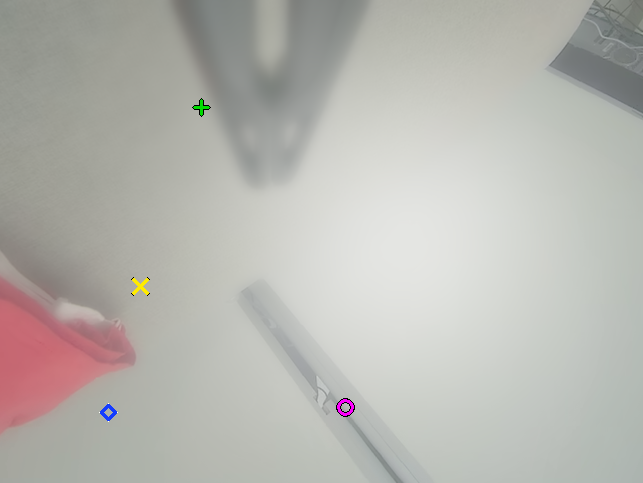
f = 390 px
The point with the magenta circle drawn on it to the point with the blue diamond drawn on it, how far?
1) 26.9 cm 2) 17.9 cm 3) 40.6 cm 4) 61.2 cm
3

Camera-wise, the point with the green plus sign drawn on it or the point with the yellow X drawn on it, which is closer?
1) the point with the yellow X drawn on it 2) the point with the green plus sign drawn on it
2

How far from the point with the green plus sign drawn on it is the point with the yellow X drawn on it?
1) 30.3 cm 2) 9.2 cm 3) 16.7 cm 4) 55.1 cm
3

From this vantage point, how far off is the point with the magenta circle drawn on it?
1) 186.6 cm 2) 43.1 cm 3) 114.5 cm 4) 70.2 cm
4

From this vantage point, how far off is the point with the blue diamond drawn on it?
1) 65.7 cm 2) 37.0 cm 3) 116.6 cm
1

